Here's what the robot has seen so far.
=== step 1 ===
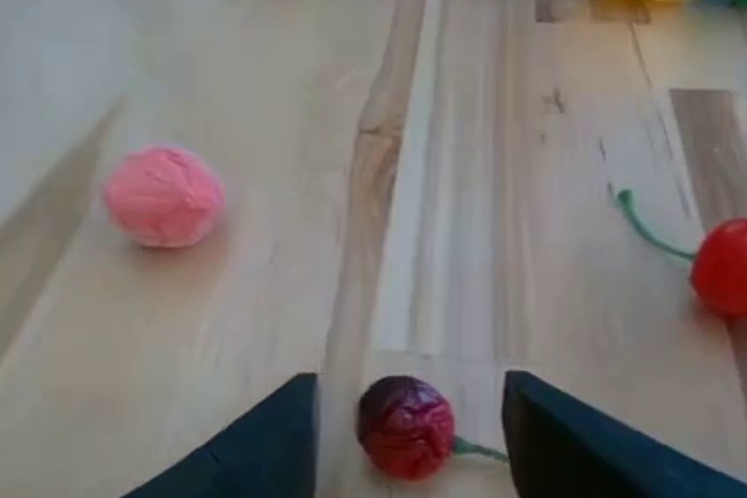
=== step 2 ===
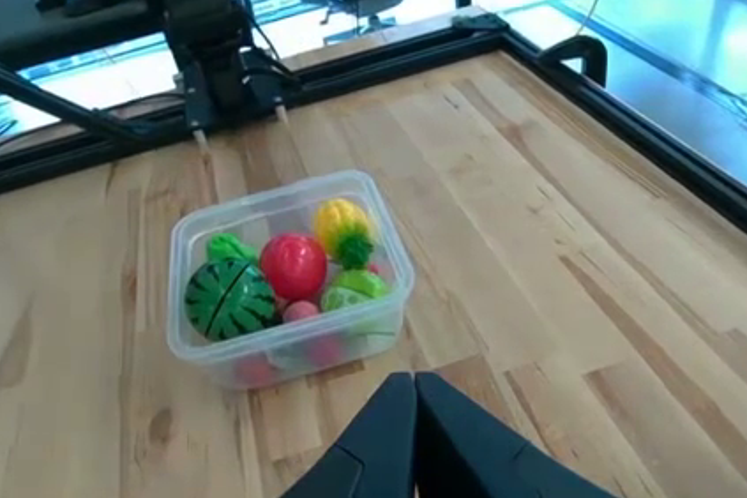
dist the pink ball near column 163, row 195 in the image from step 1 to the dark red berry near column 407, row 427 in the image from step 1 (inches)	3
